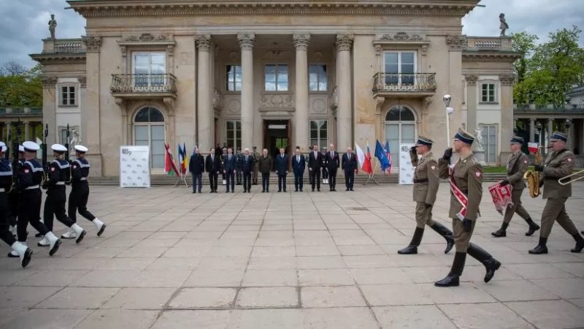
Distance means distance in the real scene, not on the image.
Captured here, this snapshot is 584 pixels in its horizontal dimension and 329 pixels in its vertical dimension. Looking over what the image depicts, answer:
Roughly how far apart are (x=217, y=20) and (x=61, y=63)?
70.8 ft

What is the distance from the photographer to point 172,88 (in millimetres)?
29047

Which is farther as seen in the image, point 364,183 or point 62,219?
point 364,183

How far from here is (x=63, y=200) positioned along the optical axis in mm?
8969

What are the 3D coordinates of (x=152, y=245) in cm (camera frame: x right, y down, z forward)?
(-271, 156, 885)

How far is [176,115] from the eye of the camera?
29688mm

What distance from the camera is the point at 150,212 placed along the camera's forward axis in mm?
14156

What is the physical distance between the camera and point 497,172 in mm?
31234

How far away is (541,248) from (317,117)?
26243 millimetres

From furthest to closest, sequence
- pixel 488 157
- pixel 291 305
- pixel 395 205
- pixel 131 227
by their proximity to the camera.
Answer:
pixel 488 157, pixel 395 205, pixel 131 227, pixel 291 305

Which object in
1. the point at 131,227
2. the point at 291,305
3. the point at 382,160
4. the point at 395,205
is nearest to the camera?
the point at 291,305

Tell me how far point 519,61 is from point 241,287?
6589cm

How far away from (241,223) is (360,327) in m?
7.39

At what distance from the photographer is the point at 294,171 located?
22406mm

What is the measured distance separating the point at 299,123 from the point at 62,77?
1052 inches

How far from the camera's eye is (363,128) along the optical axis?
97.1ft

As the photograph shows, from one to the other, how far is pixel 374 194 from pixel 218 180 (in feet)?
34.8

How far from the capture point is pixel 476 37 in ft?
144

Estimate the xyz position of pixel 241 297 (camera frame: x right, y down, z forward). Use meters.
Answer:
(-0.61, 1.60, 5.52)

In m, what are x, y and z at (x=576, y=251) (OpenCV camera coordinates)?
(4.94, 1.50, 7.95)

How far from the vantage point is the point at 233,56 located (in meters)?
33.4

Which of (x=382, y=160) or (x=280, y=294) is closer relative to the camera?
(x=280, y=294)

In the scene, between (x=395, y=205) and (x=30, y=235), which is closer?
(x=30, y=235)
